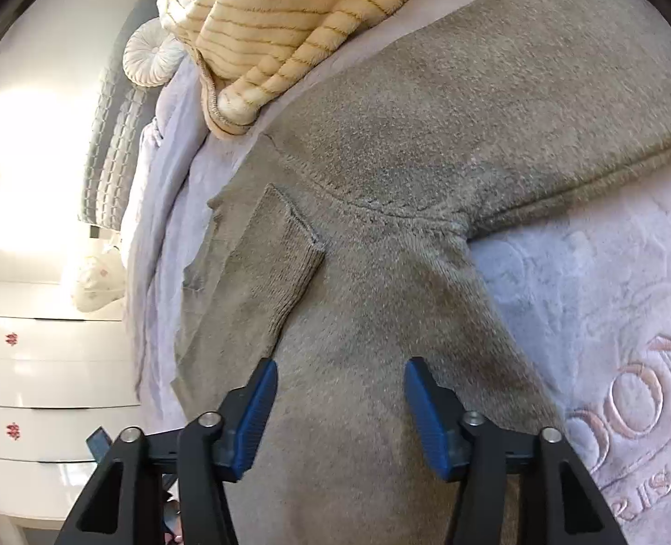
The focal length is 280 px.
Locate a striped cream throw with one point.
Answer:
(279, 29)

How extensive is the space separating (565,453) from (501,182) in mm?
96

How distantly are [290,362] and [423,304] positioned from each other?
0.093 metres

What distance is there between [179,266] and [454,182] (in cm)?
38.8

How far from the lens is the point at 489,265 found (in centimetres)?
10.2

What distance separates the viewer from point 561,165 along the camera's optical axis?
3.00 inches

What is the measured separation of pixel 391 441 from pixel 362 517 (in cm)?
6.0

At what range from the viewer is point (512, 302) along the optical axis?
93mm

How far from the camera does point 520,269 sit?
93 millimetres

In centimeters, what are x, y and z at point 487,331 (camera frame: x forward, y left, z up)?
(8.9, -5.4, -2.0)

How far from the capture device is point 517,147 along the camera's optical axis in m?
0.089

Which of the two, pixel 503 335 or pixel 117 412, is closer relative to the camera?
pixel 503 335

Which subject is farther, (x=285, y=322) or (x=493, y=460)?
(x=285, y=322)

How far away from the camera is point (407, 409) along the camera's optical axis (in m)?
0.110

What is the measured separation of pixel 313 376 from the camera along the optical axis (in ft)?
0.491

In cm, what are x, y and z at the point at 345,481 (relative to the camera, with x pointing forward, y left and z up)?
(12.6, -0.4, -11.4)

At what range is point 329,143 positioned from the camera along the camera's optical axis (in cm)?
15.8

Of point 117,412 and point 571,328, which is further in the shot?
point 117,412
